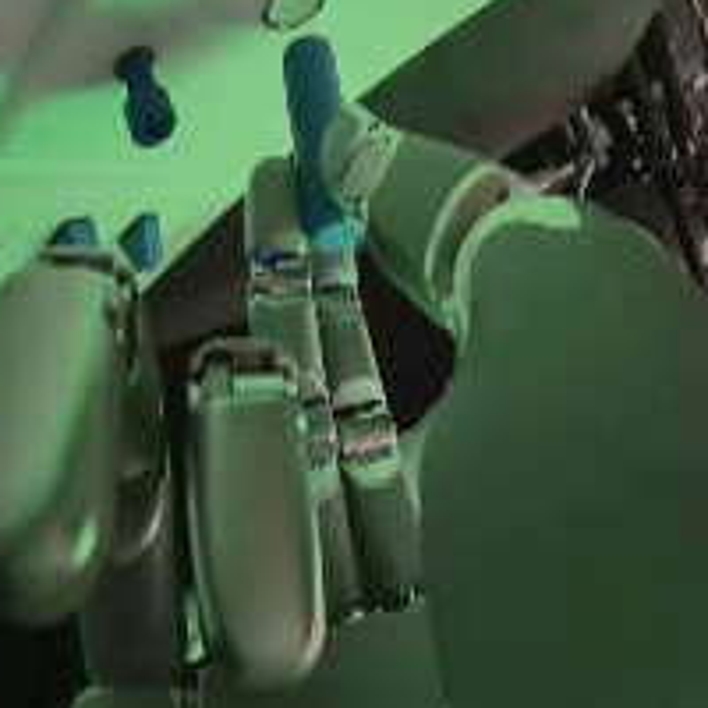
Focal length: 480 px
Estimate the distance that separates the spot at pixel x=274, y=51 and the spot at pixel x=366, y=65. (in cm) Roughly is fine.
The actual distance between the spot at pixel x=274, y=51 and the spot at pixel x=366, y=65 is close to 7 cm.
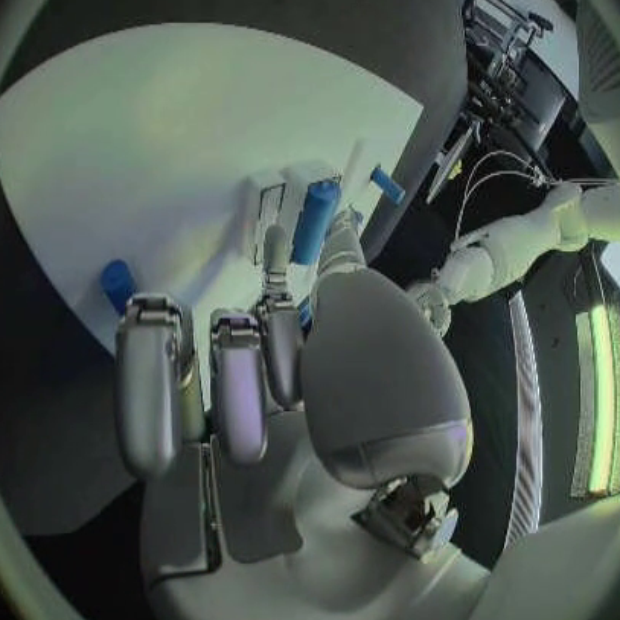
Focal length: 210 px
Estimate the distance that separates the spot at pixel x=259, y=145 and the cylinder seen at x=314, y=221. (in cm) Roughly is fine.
The actual distance between the spot at pixel x=259, y=145 and the cylinder seen at x=314, y=221 is close to 6 cm.
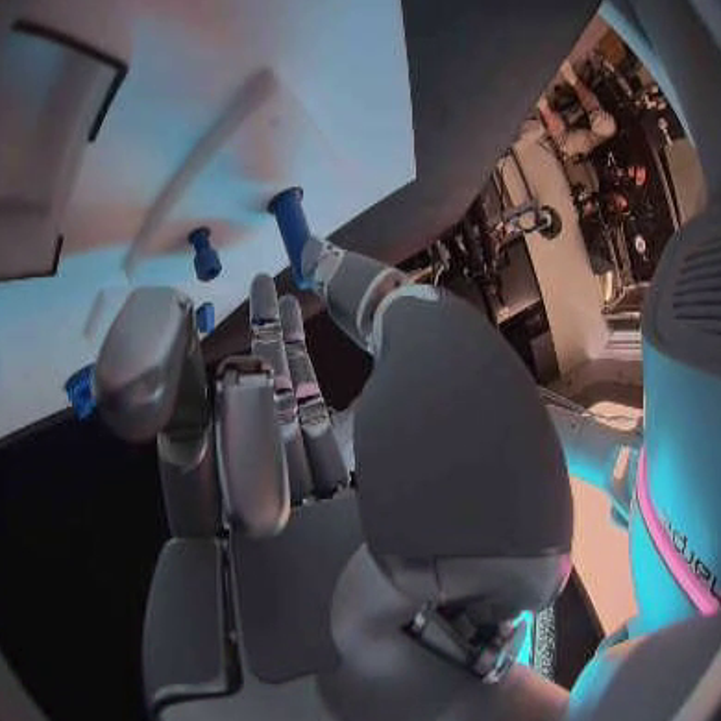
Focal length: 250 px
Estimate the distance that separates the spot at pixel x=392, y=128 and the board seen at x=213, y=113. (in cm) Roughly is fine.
The actual distance between the spot at pixel x=392, y=128 and the board seen at x=213, y=113 is close to 10 cm.
